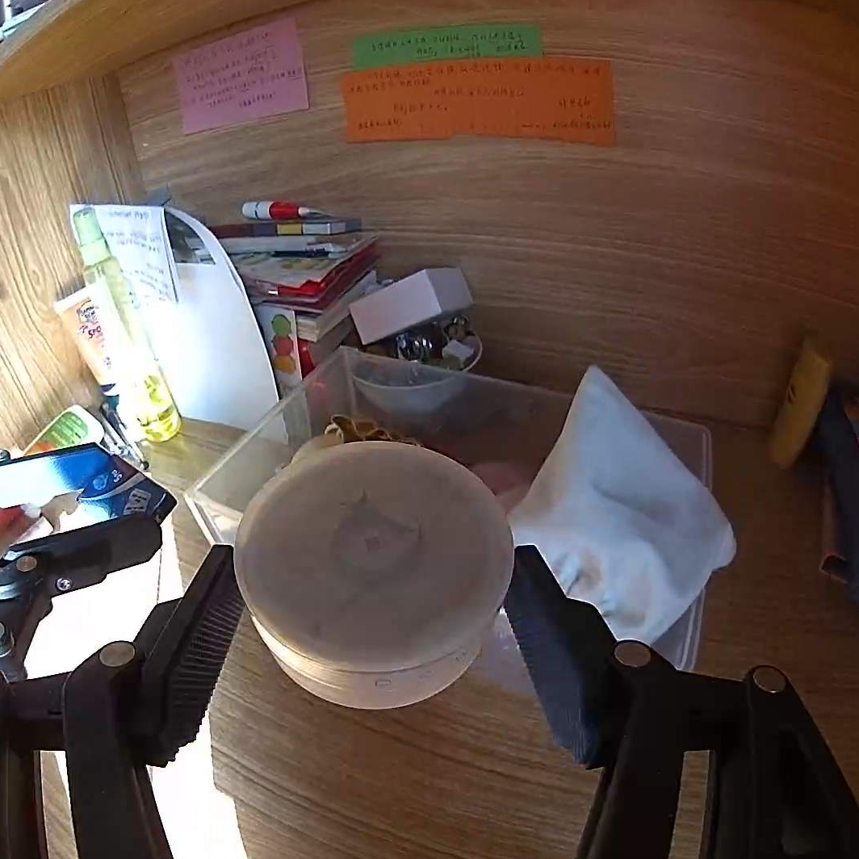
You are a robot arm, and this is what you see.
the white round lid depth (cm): 10.5
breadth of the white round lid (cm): 6.1
